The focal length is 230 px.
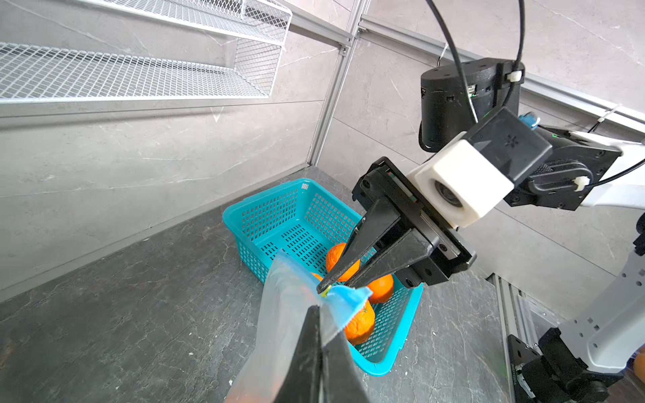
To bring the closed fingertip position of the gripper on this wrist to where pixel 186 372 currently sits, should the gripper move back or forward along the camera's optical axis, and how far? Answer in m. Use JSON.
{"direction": "forward", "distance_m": 0.212}

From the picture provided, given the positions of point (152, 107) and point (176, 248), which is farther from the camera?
point (176, 248)

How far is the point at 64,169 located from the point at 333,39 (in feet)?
2.179

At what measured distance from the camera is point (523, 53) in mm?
540

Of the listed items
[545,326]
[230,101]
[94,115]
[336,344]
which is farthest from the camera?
[545,326]

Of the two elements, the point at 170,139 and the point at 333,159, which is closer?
the point at 170,139

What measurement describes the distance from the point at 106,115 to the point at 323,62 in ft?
1.824

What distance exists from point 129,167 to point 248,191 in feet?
0.963

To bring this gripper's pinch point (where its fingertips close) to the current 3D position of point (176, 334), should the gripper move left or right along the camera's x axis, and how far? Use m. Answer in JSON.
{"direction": "left", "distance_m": 0.218}

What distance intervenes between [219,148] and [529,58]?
763mm

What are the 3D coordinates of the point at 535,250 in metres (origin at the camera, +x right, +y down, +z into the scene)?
(0.611, 0.157, 0.646)

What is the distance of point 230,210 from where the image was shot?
1.368 ft

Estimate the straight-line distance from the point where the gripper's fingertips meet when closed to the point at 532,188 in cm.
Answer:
24.3

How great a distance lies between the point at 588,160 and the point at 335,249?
37.7cm

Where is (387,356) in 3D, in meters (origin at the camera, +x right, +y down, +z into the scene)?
(0.089, 0.207, 0.304)

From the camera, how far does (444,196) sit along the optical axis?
117 millimetres

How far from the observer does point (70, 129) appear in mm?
304

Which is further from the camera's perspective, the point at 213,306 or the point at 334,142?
the point at 334,142

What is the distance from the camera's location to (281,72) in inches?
22.36

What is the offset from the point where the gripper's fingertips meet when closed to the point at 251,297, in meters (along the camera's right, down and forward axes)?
(-0.130, 0.131, 0.319)

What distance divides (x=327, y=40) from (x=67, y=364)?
2.615ft

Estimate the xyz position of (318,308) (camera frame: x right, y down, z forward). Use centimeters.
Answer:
(-0.1, 4.3, 8.9)

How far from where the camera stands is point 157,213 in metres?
0.476

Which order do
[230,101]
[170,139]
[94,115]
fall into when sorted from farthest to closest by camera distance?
[230,101] → [170,139] → [94,115]

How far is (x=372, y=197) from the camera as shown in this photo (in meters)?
0.186

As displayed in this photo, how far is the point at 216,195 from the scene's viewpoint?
23.40 inches

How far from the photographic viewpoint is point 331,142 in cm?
88.5
